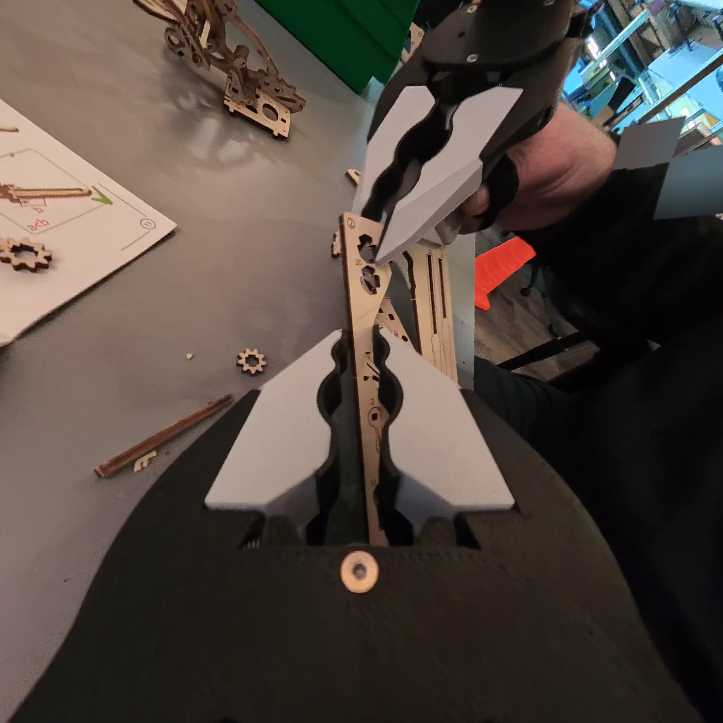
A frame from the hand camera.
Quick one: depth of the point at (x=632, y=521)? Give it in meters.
0.181 m.
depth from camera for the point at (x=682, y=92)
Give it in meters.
Estimated at 4.076 m.
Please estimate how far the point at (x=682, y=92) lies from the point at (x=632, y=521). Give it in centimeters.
About 679.6 cm apart.
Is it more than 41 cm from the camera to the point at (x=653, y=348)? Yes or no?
no
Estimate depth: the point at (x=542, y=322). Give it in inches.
I'd estimate 95.1 in.
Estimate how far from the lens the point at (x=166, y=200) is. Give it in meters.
That's 0.167 m.
